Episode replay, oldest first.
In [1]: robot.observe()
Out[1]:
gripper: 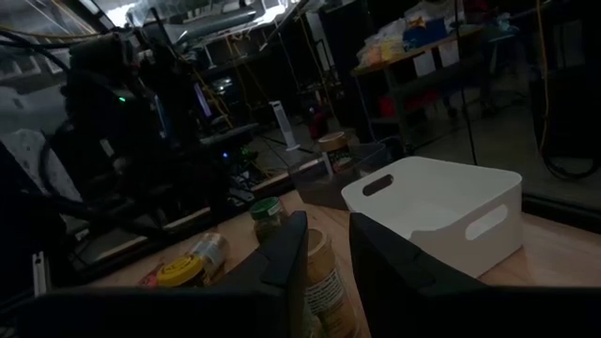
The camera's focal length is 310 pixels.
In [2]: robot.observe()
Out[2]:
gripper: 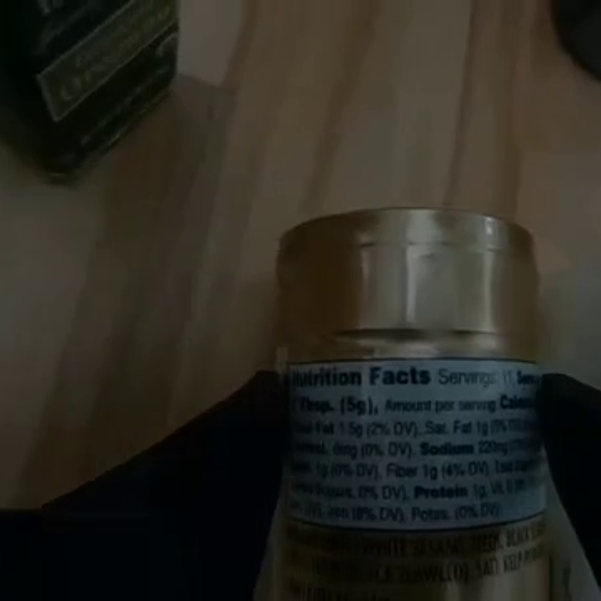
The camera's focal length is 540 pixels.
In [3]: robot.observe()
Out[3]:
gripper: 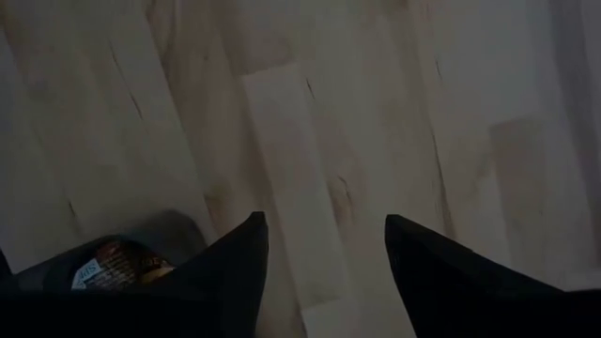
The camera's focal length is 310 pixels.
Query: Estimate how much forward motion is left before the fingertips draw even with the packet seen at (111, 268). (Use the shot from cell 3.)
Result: 6.0 cm along the approach axis.
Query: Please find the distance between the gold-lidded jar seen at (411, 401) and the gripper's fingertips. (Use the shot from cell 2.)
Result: That's about 2.0 cm.
